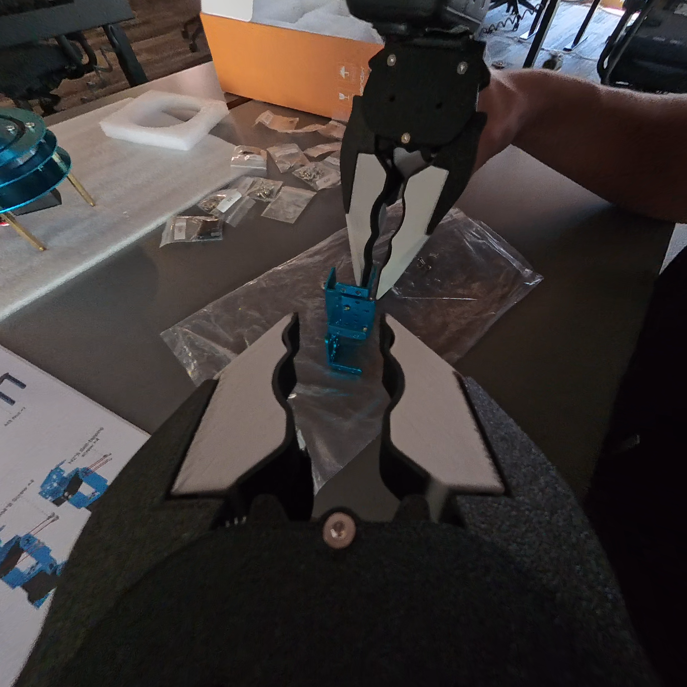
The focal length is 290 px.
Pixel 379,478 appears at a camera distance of 0.185 m.
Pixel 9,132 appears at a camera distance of 0.242 m.
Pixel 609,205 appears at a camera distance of 0.335 m.
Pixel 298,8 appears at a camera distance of 0.509 m.
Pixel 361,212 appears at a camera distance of 0.219 m.
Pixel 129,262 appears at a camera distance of 0.275 m.
